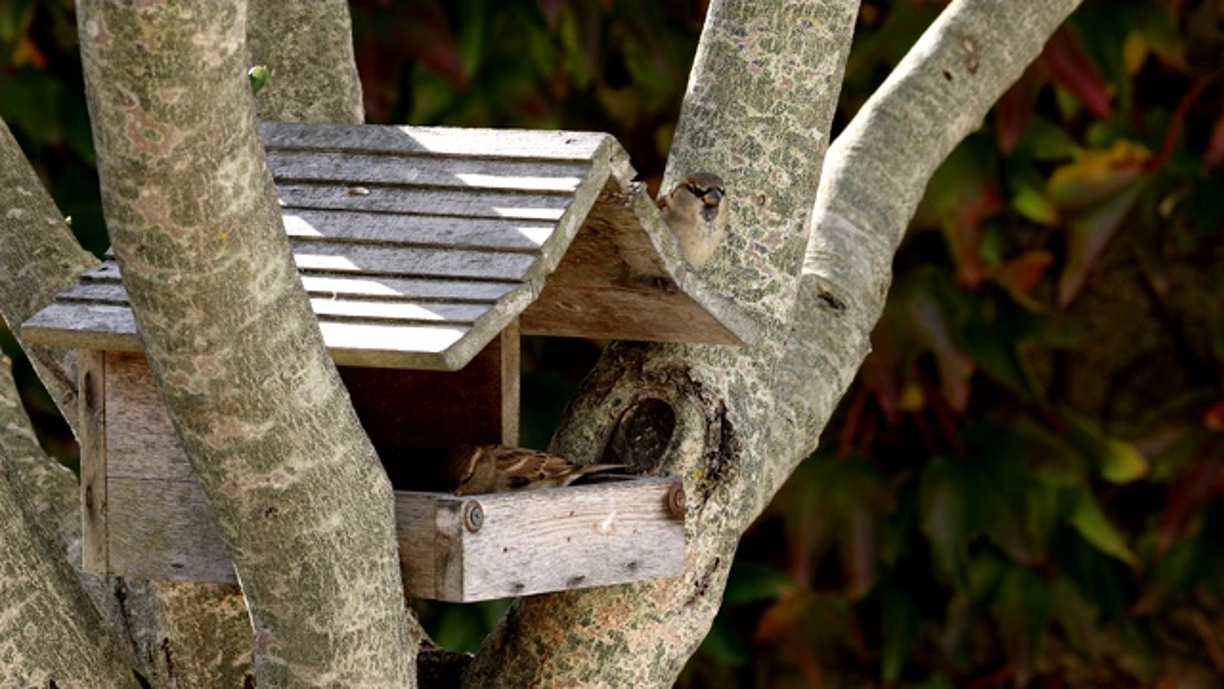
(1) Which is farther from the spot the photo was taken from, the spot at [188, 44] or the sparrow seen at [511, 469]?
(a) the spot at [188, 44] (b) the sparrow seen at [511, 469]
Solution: b
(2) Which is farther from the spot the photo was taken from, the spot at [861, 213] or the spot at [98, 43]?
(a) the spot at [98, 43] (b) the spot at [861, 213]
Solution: b
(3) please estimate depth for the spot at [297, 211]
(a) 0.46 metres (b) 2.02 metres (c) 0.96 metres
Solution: b
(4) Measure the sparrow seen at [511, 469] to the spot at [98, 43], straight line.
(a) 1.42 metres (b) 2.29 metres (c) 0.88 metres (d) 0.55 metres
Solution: d
